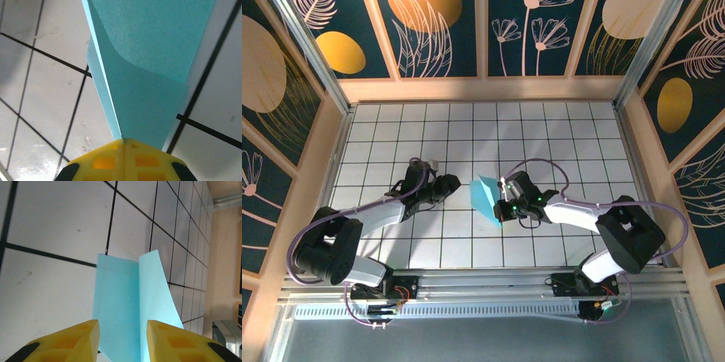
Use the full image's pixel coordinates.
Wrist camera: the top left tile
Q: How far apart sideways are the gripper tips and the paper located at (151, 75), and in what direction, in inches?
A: 0.8in to the right
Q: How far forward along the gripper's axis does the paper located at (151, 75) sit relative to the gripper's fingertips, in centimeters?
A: about 4.0cm
